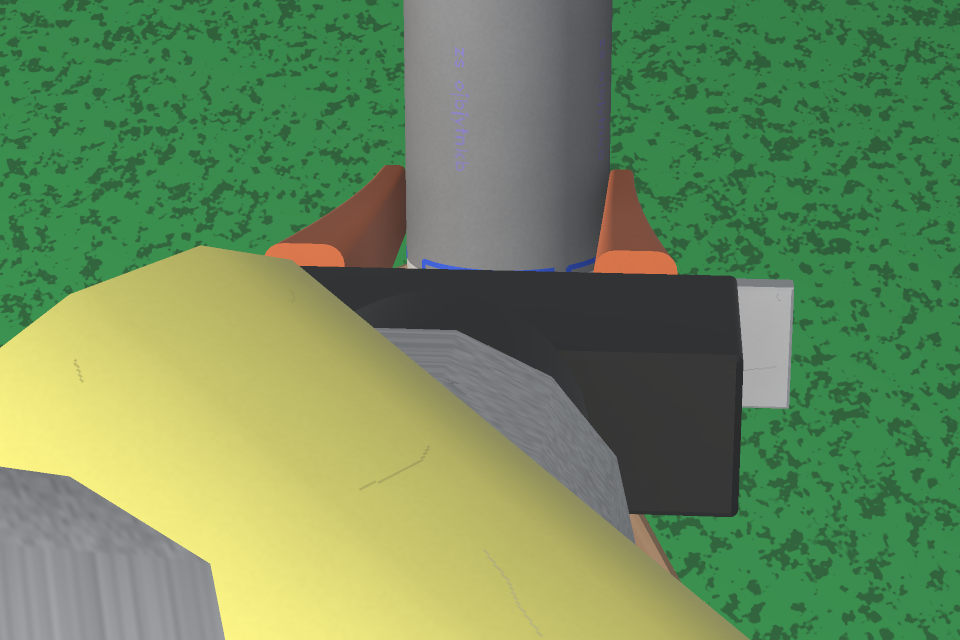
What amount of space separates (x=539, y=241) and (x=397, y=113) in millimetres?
1297

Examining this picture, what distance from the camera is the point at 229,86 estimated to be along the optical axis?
1.795 m

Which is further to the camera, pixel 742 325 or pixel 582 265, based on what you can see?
pixel 582 265

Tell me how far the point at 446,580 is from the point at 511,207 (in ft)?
0.869

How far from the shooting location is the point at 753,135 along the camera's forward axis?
175.1 cm

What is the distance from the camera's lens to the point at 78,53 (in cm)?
182.0

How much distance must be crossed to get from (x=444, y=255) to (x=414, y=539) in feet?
0.877

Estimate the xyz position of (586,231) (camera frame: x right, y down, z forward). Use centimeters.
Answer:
(2.4, -2.0, 49.4)

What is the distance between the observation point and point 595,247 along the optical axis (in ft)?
1.635

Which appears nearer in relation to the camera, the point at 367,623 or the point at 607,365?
the point at 367,623

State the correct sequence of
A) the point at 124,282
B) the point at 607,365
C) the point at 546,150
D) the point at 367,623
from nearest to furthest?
the point at 367,623 < the point at 124,282 < the point at 607,365 < the point at 546,150

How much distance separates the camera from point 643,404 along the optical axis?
14.23 inches

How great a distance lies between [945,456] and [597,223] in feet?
3.711

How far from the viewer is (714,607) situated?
1518mm

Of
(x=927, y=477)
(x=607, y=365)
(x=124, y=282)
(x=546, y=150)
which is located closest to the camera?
(x=124, y=282)

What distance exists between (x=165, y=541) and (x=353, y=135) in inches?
60.96

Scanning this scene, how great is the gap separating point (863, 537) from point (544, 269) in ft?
3.599

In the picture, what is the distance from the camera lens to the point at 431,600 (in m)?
0.222

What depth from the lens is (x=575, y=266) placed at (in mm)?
494

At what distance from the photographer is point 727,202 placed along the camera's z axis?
67.48 inches

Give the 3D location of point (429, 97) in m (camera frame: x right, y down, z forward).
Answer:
(-0.011, -0.048, 0.485)

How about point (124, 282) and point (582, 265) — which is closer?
point (124, 282)

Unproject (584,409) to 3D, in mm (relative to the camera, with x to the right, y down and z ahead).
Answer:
(17, 14, 357)
